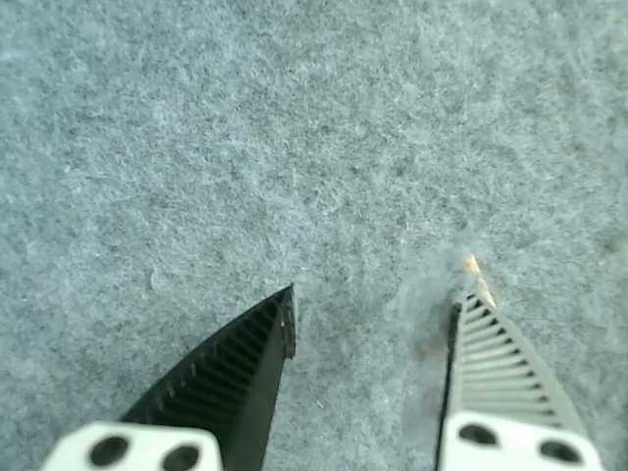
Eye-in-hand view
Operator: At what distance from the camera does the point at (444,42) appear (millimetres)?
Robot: Looks like 138 millimetres.
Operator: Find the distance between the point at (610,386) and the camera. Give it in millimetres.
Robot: I'd say 164 millimetres.
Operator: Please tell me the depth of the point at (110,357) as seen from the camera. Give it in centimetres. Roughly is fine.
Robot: Somewhere near 16 centimetres.
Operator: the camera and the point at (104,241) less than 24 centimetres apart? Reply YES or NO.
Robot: YES
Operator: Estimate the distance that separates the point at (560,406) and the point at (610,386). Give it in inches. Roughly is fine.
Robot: Roughly 4 inches.
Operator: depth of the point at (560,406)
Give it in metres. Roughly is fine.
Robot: It's about 0.08 metres away.
